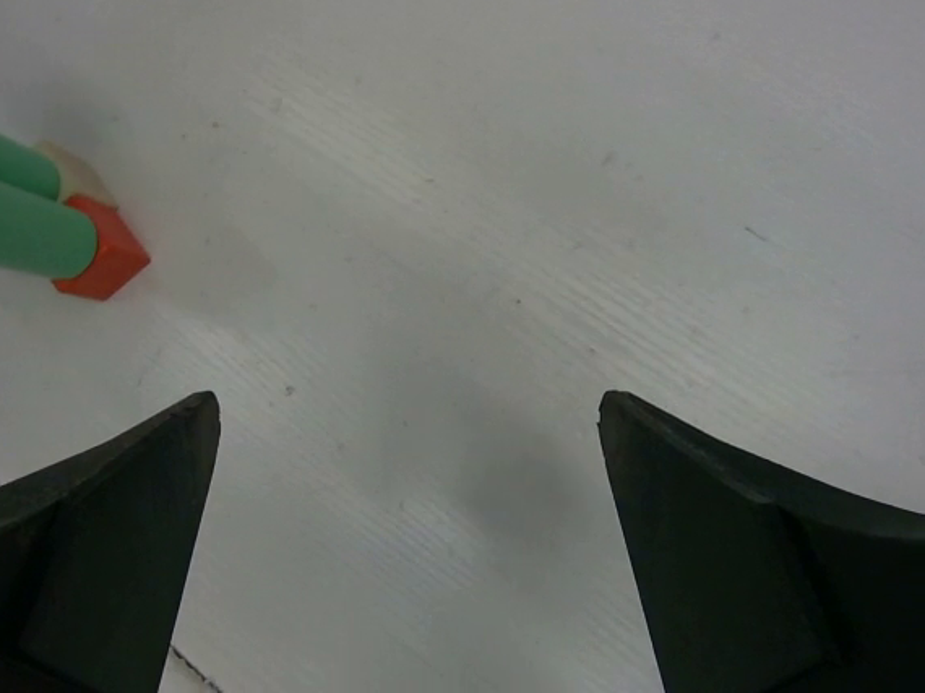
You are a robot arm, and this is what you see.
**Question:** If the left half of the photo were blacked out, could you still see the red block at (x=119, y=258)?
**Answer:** no

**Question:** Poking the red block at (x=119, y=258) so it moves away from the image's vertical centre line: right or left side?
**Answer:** right

